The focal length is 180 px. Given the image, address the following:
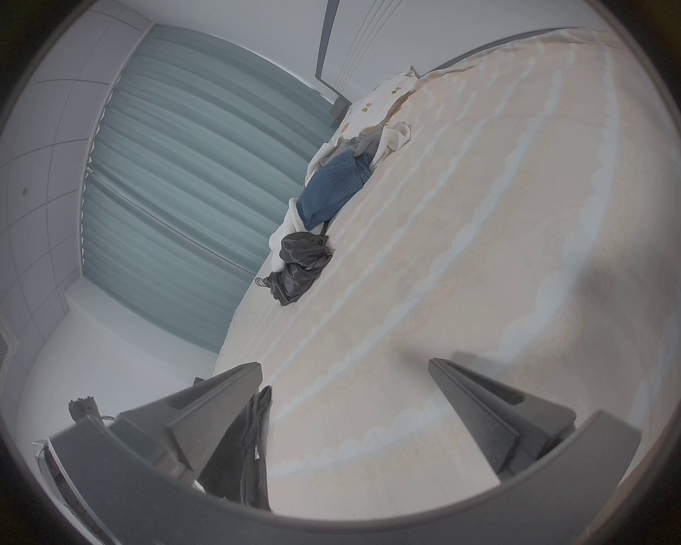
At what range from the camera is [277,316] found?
42.0 centimetres

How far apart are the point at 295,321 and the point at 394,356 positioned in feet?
0.737

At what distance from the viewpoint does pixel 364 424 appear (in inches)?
4.58

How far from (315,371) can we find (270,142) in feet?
5.411

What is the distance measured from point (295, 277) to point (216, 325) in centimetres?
239.4

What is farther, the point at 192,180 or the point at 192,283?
the point at 192,283

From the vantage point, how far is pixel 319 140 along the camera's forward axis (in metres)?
1.303

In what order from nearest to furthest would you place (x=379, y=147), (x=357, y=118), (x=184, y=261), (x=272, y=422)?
1. (x=272, y=422)
2. (x=379, y=147)
3. (x=357, y=118)
4. (x=184, y=261)

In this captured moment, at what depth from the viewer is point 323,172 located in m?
0.367

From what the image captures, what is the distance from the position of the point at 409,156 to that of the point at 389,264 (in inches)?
8.44

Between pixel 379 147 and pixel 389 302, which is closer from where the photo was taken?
pixel 389 302

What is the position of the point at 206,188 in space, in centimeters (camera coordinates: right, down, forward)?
(-116.1, -72.9, 129.8)

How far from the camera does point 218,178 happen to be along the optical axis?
128.1 centimetres

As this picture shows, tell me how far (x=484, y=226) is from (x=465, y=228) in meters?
0.016

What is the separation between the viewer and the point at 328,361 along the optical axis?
0.631 feet

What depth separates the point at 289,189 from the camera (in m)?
1.471

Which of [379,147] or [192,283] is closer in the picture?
[379,147]

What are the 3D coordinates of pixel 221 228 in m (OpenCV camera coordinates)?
(-1.099, -0.414, 1.508)

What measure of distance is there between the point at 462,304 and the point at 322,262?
248mm

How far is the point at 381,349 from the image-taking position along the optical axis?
14.6cm

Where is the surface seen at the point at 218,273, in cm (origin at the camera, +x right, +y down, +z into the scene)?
(-127.3, 0.5, 171.8)

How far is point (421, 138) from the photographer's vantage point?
0.866 ft

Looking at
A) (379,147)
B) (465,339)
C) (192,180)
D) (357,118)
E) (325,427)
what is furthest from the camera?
(192,180)
